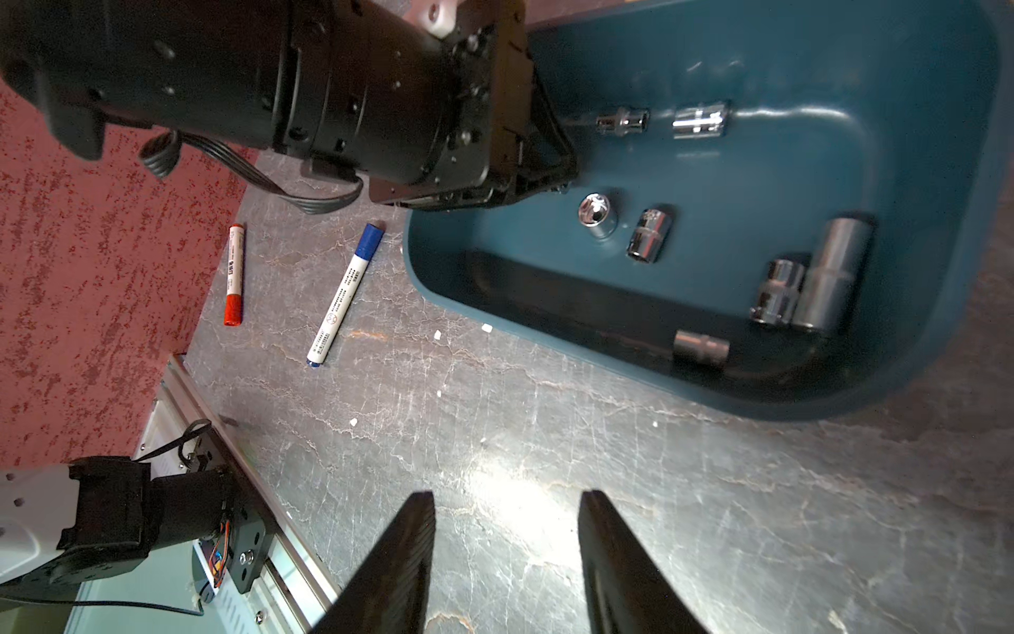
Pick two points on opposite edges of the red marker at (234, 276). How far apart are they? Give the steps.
True size ≈ 14.4 cm
Opposite edges: (232, 325), (238, 224)
Size in the image = √((238 − 232)² + (325 − 224)²) = 101 px
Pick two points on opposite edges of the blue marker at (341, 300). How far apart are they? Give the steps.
True size ≈ 14.6 cm
Opposite edges: (312, 367), (376, 226)
Size in the image = √((376 − 312)² + (367 − 226)²) = 155 px
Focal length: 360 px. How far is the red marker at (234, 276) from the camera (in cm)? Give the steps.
Distance = focal length × true size ÷ size in the image = 360 × 14.4 ÷ 101 = 51.3 cm
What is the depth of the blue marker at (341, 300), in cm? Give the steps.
Distance = focal length × true size ÷ size in the image = 360 × 14.6 ÷ 155 = 33.9 cm
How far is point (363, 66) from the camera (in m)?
0.121
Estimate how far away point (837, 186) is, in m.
0.172
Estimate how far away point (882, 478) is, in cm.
14.8
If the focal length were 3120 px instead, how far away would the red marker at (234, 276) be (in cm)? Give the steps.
Distance = focal length × true size ÷ size in the image = 3120 × 14.4 ÷ 101 = 444.8 cm
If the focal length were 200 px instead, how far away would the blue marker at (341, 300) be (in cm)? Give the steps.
Distance = focal length × true size ÷ size in the image = 200 × 14.6 ÷ 155 = 18.8 cm
